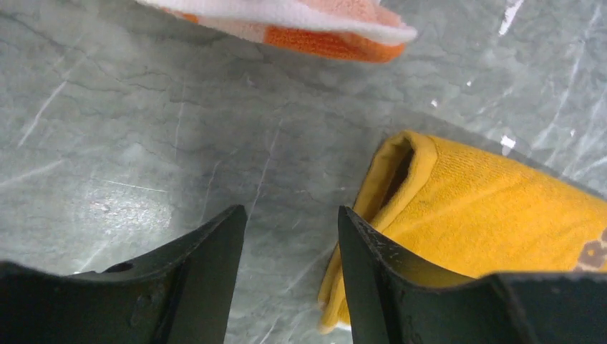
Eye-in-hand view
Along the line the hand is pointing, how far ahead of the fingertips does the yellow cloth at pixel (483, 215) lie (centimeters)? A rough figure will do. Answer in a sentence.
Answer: Along the tool axis, the yellow cloth at pixel (483, 215) sits beyond the tool tip by 2 centimeters.
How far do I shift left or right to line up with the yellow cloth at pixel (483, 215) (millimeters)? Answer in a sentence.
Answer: The arm's lateral step to align the jaws with the yellow cloth at pixel (483, 215) is 116 millimeters to the right.
